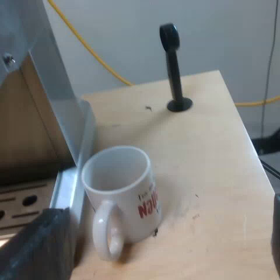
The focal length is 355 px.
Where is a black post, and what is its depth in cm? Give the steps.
Location: (173, 64)
Edges: (171, 23), (180, 112)
Size in the image = sqrt((180 - 171)**2 + (112 - 23)**2) = 89 px
Physical size ~ 15.9 cm
Depth = focal length * physical size / size in the image = 355 * 15.9 / 89 = 63.4 cm
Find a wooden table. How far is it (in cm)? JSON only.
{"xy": [217, 152], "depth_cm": 55.7}
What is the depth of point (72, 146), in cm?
50.0
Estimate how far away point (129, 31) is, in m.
1.182
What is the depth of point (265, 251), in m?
0.409
